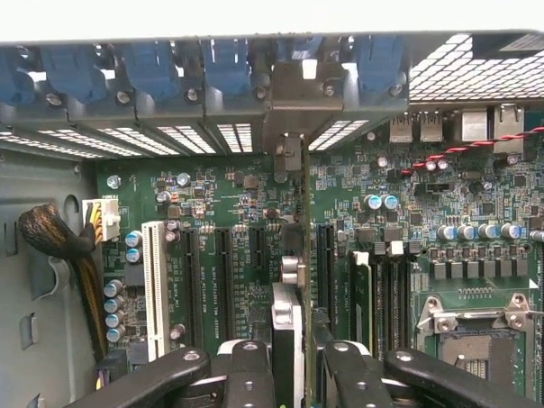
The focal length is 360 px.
Q: Find the distance between the spot at (288, 48) and the camera. I need it in cm. Answer in a sentence.
A: The distance from the camera to the spot at (288, 48) is 10.0 cm.
Q: Compare the depth of the spot at (193, 26) and the green motherboard near (214, 196); which is closer to the camera? Answer in a sentence.
A: In this photo, of the spot at (193, 26) and the green motherboard near (214, 196), the one closer to the camera is the spot at (193, 26).
Q: The spot at (122, 300) — depth, in cm? Answer in a sentence.
A: The range from the camera to the spot at (122, 300) is 21.3 cm.
Q: distance between the gpu near (287, 327) and the green motherboard near (214, 196), in cm? Answer in a sentence.
A: The actual distance between the gpu near (287, 327) and the green motherboard near (214, 196) is close to 10.2 cm.
Q: Can you tell how far the gpu near (287, 327) is from the camera, in cm? Answer in a sentence.
A: Relative to the camera, the gpu near (287, 327) sits at a depth of 13.9 cm.
Q: Find the distance between the spot at (122, 300) and the spot at (445, 258). I need it in cm. Answer in a sentence.
A: Measured point to point, the spot at (122, 300) and the spot at (445, 258) are 20.1 cm apart.
Q: Estimate depth: the spot at (2, 106). I need it in cm. Answer in a sentence.
A: The camera is separated from the spot at (2, 106) by 10.2 cm.
Q: So how far away from us is the spot at (270, 213) in this picture, in cm? Answer in a sentence.
A: Seen from the camera, the spot at (270, 213) lies at a depth of 21.5 cm.
